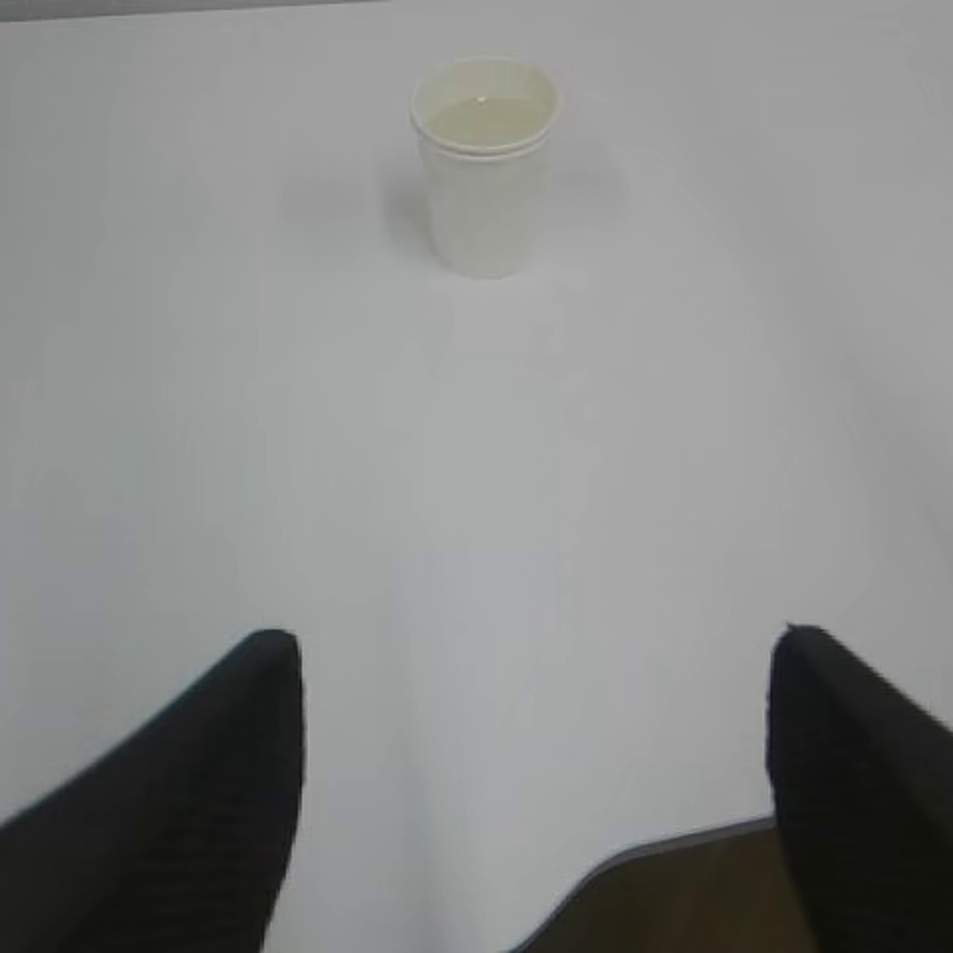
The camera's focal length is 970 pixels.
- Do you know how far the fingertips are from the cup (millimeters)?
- 420 mm
